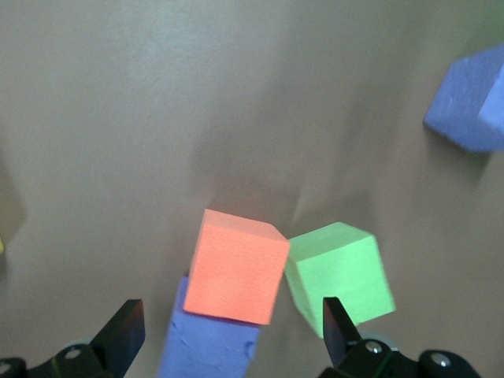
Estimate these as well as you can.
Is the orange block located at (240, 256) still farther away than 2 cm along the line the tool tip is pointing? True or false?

true

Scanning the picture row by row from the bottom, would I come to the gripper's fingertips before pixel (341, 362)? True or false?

False.

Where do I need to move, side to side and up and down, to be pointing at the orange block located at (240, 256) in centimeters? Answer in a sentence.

The offset is 0.3 cm right and 1.3 cm up.

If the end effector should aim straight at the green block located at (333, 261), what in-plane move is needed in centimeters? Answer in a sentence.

I'd say 6.7 cm right and 0.4 cm up.

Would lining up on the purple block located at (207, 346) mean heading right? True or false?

false

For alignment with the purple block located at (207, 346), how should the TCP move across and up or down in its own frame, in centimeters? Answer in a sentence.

The sideways and vertical offset from the gripper's axis to the purple block located at (207, 346) is 2.0 cm left and 5.0 cm down.

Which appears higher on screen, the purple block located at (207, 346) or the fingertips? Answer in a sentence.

In the photo, the fingertips appear higher than the purple block located at (207, 346).

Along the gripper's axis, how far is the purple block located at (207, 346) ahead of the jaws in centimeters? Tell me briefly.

3.5 cm from the fingertips.

